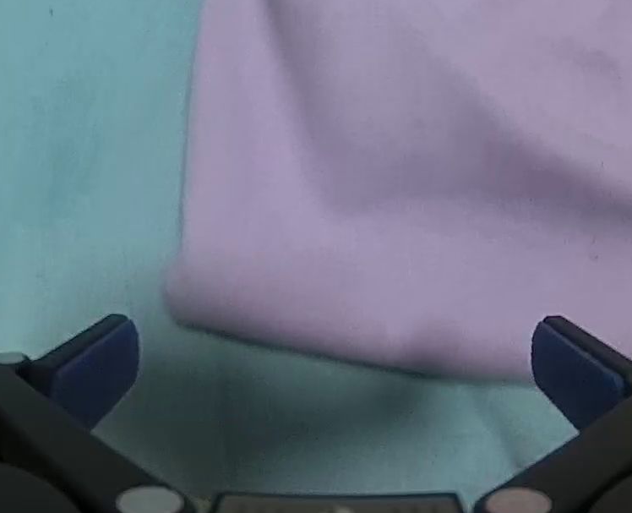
**At what distance from the camera does the spot at pixel <82, 83> appear?
1: 264 mm 2: 1038 mm 3: 524 mm**
1: 264 mm

**So which is further, the spot at pixel <112, 125> or the spot at pixel <553, 512>?
1: the spot at pixel <112, 125> 2: the spot at pixel <553, 512>**
1: the spot at pixel <112, 125>

**The spot at pixel <82, 83> is how far from the spot at pixel <112, 125>?
1: 13 mm 2: 26 mm 3: 6 mm**
2: 26 mm

